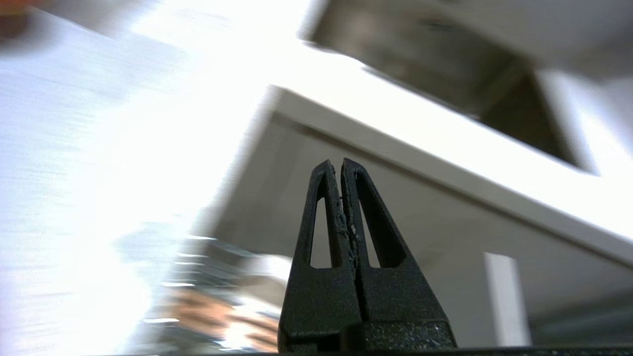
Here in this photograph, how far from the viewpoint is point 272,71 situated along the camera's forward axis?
37.5 cm

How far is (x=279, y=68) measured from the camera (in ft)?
1.252

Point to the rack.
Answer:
(207,297)

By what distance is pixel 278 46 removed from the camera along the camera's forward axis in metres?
0.402

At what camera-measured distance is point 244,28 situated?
0.402 meters
